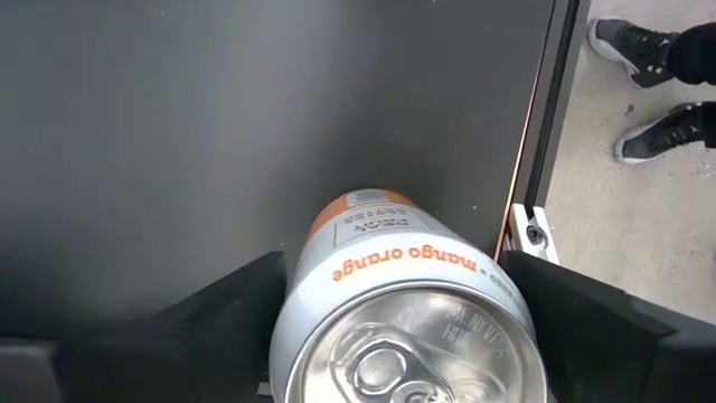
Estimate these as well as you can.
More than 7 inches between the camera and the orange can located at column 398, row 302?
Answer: no
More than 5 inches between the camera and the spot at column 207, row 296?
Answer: no
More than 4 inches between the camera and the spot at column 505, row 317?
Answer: no
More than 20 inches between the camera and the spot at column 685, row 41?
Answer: yes
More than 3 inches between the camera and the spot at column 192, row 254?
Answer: yes
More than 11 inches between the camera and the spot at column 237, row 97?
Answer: no
